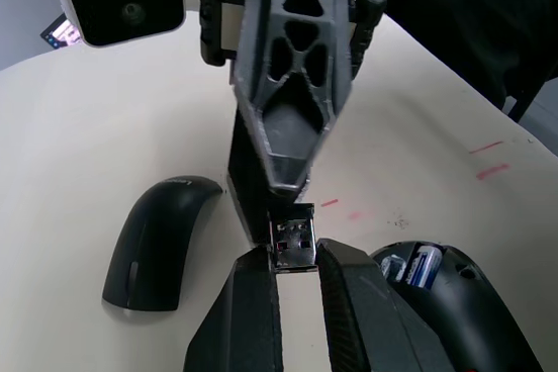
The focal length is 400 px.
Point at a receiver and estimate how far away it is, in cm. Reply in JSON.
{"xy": [290, 244], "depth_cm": 10.8}
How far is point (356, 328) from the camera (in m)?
0.067
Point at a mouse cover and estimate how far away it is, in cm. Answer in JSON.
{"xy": [158, 256], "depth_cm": 25.1}
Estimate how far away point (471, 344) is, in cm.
16.4
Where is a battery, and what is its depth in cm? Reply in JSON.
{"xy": [419, 267], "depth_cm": 19.0}
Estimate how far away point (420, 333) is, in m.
0.067
